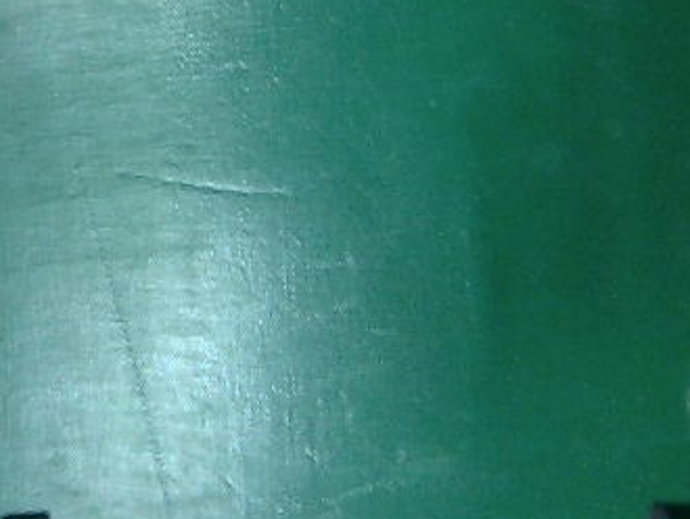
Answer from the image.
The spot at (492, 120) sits 7.6in from the camera.
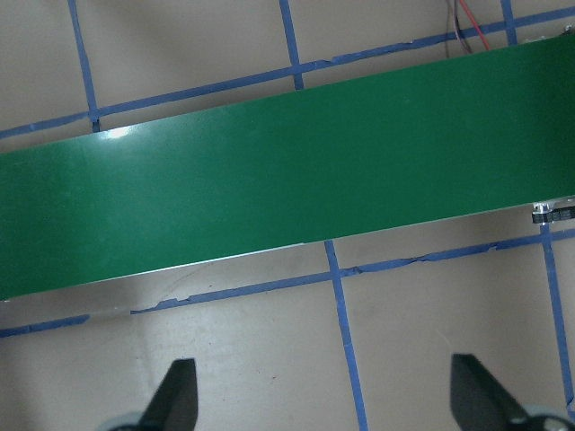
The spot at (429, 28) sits 17.8in from the camera.
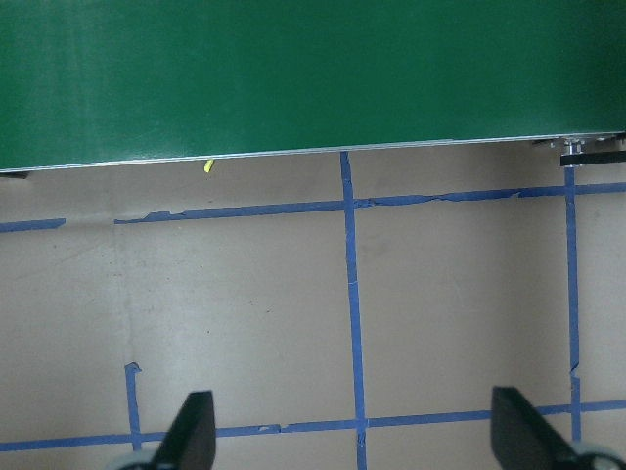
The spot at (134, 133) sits 15.9in from the camera.
